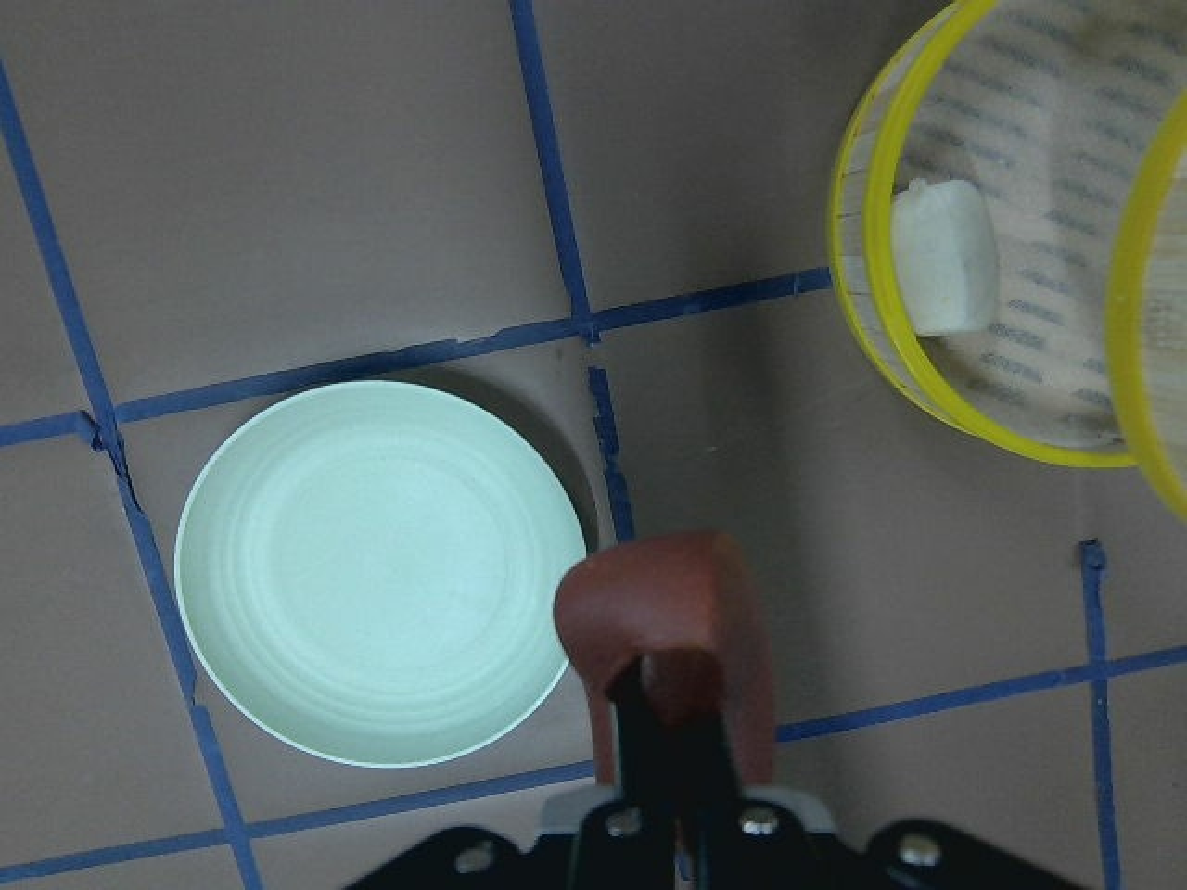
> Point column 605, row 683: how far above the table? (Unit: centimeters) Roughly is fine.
Its height is 29cm.
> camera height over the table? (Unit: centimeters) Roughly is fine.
It's 42cm up.
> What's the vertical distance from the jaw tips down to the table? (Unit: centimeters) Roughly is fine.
The tips are 28cm up.
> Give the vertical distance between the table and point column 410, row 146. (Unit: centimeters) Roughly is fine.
Its height is 0cm.
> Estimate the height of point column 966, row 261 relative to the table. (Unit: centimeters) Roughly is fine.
Its height is 7cm.
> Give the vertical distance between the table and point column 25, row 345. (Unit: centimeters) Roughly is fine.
It's 0cm up.
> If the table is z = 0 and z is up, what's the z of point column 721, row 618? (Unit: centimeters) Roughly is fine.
Its height is 29cm.
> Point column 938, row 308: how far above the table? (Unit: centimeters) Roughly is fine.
Its height is 7cm.
